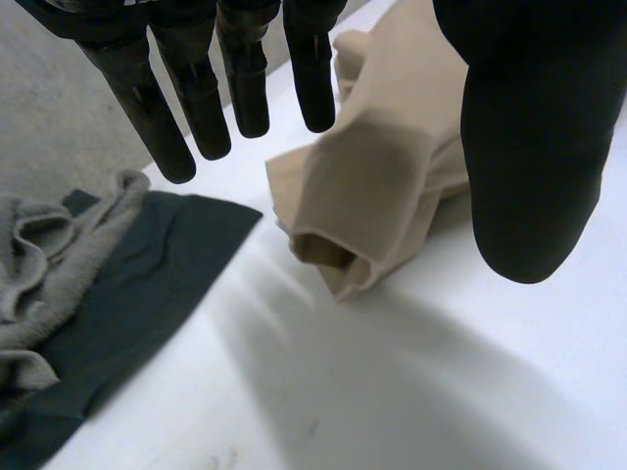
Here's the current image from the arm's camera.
depth at the surface at (16, 56) = 50.9 centimetres.
depth at the surface at (2, 367) = 25.4 centimetres.
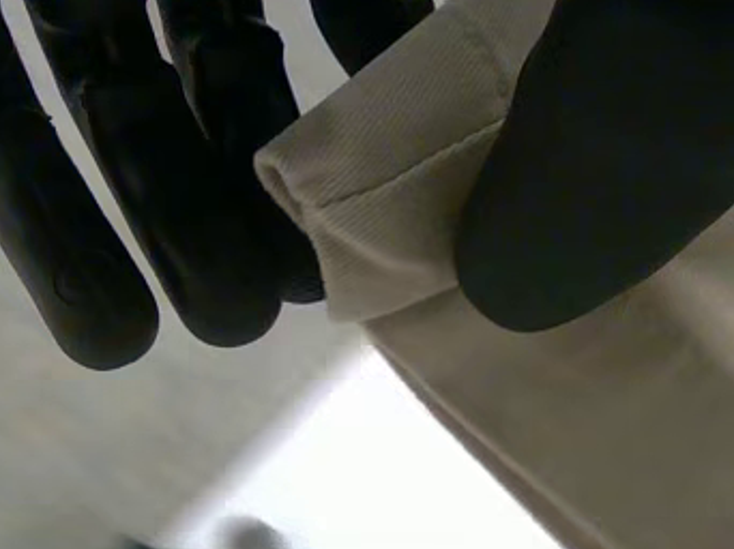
depth at the surface at (5, 414) = 64.3 centimetres.
depth at the surface at (97, 417) = 67.6 centimetres.
